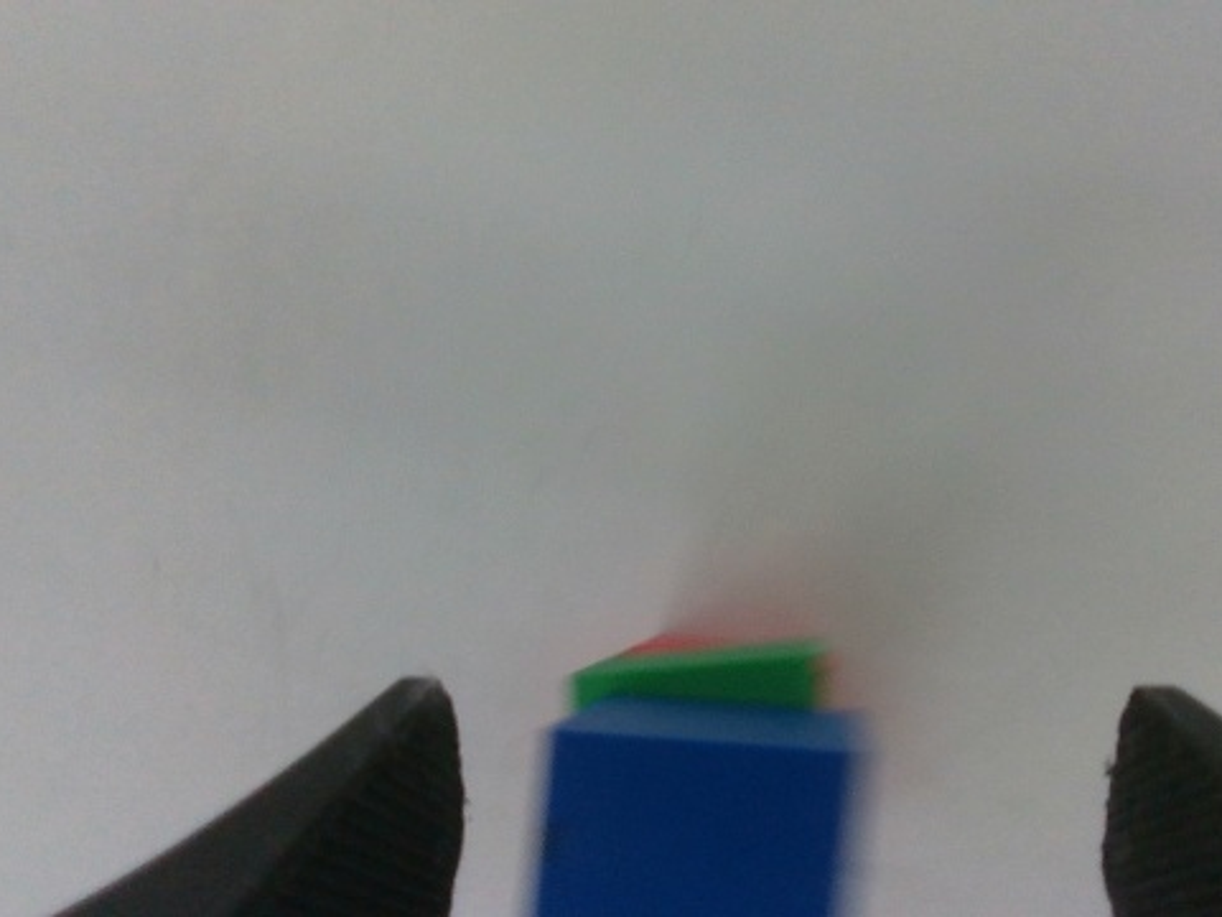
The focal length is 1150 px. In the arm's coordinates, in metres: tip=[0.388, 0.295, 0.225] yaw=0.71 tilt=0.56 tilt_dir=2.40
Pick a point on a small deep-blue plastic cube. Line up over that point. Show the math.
Small deep-blue plastic cube: at (698, 790)
Spot straight below the gripper: (800, 727)
Gap right in the image ≈ -0.017 m
Gap up in the image ≈ -0.008 m
Image right, in the arm's axes = (cos(yaw), sin(yaw)) = (cos(0.71), sin(0.71)) = (0.758, 0.652)
Image up, in the arm's axes = (-sin(yaw), cos(yaw)) = (-0.652, 0.758)
Move = gap right * image right + gap up * image up = -0.017 * (0.758, 0.652) + (-0.008) * (-0.652, 0.758) = (-0.008, -0.017) m
Target = tip + move = (0.388, 0.295) + (-0.008, -0.017) = (0.380, 0.278) m
Length of the move = sqrt((-0.008)^2 + (-0.017)^2) = 0.019 m
Lined up before the move (within 0.02 m)? 0.019 < 0.02, so yes
